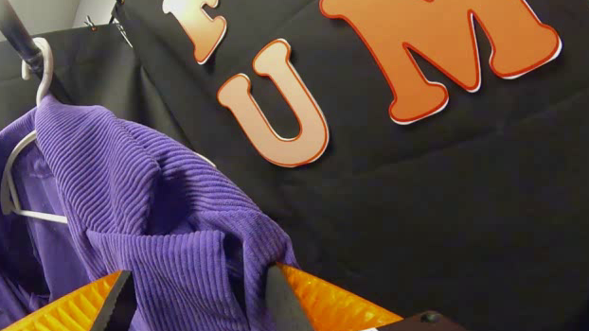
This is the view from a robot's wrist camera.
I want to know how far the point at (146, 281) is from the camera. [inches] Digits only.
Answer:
4.7
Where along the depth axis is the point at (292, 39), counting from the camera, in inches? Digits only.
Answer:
24.3
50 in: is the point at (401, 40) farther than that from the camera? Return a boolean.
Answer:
false
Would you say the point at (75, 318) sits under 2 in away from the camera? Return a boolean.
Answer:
false
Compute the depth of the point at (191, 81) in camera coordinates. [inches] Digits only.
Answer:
35.3
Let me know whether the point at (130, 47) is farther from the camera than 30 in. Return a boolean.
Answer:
true
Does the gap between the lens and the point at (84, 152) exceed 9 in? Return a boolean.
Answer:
false
